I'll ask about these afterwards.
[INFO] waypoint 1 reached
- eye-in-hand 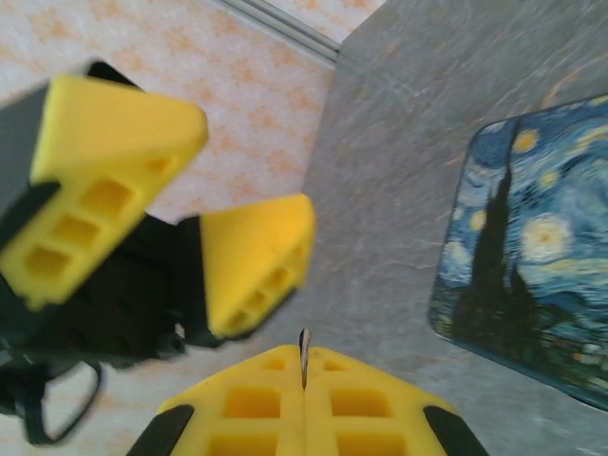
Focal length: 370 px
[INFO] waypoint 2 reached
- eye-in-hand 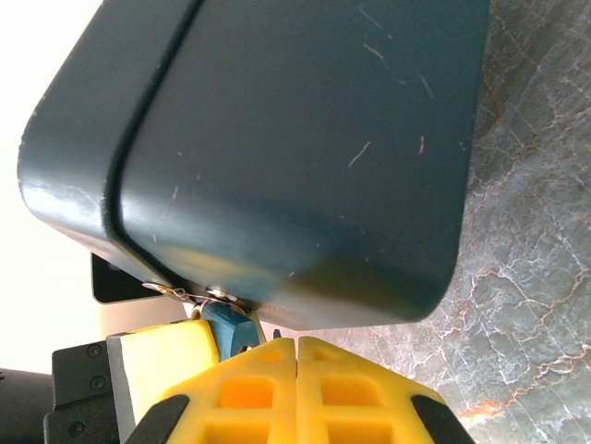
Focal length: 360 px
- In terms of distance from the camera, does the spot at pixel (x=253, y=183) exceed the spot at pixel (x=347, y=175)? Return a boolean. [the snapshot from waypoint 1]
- true
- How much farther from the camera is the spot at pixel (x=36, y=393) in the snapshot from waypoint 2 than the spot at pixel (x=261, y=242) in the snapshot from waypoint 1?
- 2.2 inches
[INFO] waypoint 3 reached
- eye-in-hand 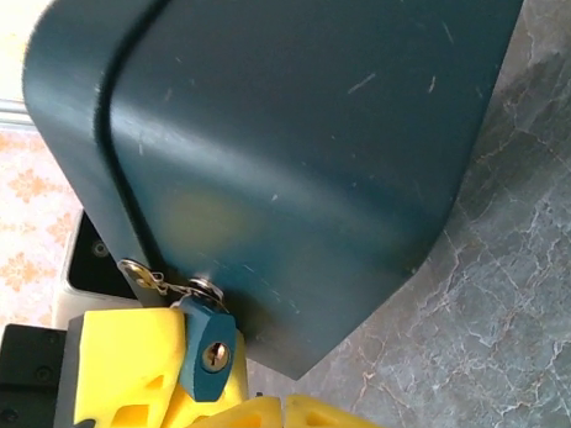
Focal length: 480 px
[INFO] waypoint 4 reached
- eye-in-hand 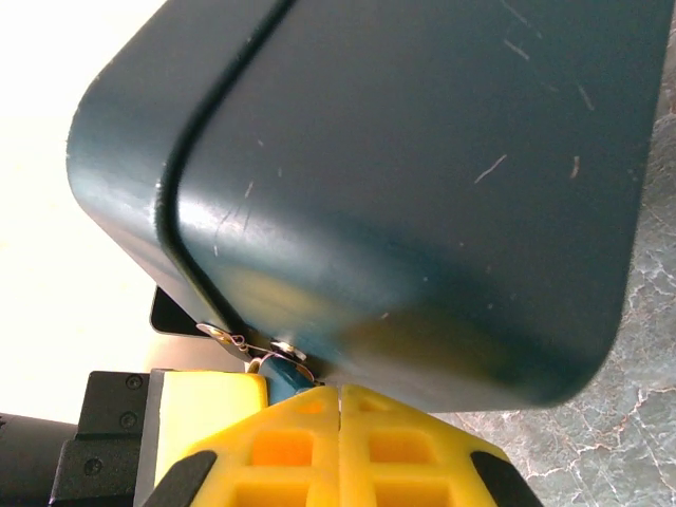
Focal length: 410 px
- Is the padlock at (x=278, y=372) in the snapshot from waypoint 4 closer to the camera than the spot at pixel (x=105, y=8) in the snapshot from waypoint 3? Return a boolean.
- false
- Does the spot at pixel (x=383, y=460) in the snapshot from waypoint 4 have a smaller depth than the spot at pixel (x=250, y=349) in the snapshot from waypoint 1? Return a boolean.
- true
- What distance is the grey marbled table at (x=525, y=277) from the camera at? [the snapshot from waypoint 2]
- 4.7 inches
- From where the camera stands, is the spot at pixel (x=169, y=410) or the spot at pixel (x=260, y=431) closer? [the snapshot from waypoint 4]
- the spot at pixel (x=260, y=431)
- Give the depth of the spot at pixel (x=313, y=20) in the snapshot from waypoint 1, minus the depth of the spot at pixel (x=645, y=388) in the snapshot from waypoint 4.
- 22.8 inches
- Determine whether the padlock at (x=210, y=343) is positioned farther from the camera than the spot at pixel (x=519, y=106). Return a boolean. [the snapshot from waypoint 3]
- false
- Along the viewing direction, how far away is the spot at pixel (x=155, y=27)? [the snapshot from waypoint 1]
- 25.7 inches
